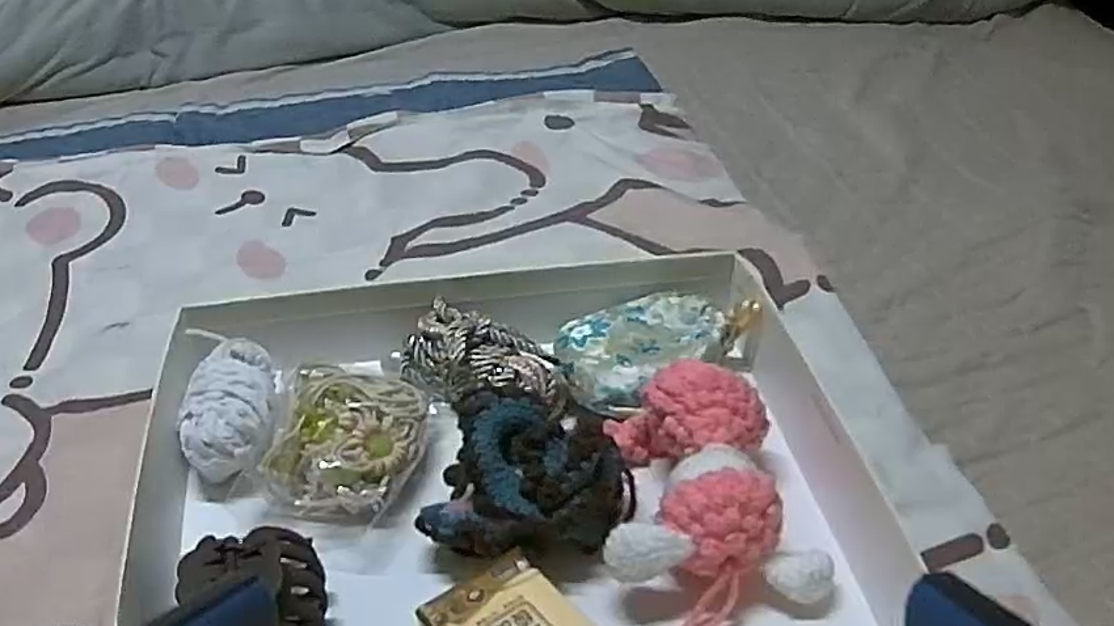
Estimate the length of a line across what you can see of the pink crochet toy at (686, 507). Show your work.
Actual size: about 7.4 cm
Edge pixels: (605, 543), (767, 472)
Apparent size = sqrt((767 - 605)^2 + (543 - 472)^2) = 177 px
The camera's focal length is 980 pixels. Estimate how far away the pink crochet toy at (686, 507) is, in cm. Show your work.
Depth = focal length * actual size / apparent size = 980 * 7.4 / 177 = 41.0 cm
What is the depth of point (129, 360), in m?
0.522
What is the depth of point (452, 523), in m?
0.404
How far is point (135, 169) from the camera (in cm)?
66.7
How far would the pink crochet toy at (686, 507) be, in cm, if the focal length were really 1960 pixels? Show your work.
Depth = focal length * actual size / apparent size = 1960 * 7.4 / 177 = 81.9 cm
